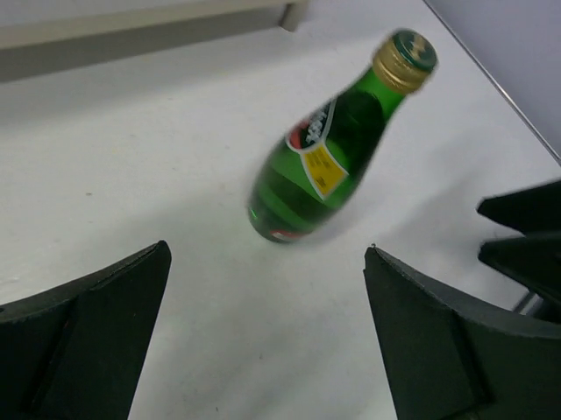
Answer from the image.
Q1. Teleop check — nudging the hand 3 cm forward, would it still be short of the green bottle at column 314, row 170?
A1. Yes

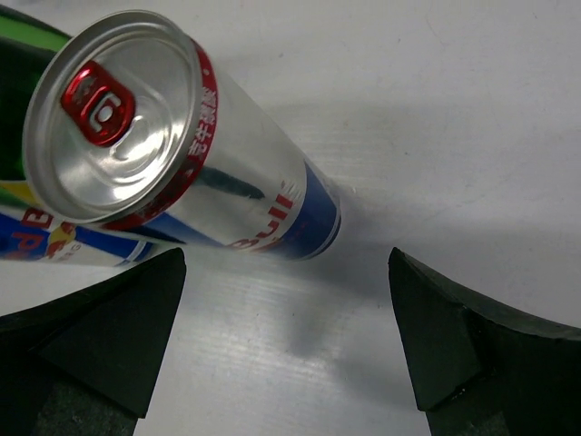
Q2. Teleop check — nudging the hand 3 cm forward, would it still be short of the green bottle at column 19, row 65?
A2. No

